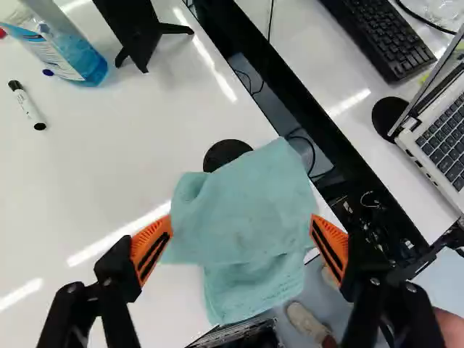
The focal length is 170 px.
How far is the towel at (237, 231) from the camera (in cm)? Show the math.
Physical size ≈ 19.6 cm
Edges: (215, 170), (267, 308)
Apparent size = √((267 − 215)² + (308 − 170)²) = 147 px
Depth = focal length × physical size / apparent size = 170 × 19.6 / 147 = 22.7 cm
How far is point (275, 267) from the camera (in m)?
0.229
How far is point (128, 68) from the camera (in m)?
0.312
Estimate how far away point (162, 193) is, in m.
0.273
